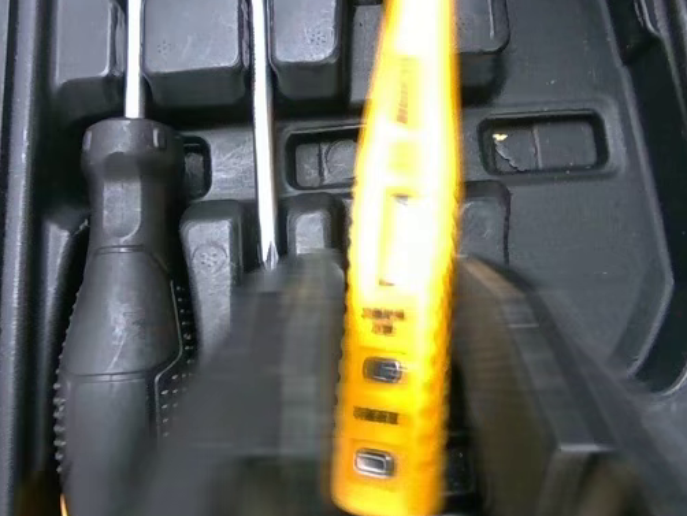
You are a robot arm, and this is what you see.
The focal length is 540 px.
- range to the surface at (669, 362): 10 cm
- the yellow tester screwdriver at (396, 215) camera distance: 9 cm
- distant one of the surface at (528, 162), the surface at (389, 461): The surface at (528, 162)
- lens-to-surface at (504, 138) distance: 12 cm
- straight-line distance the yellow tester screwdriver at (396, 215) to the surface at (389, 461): 4 cm
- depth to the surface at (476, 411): 9 cm
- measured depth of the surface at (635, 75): 12 cm
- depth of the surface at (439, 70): 10 cm
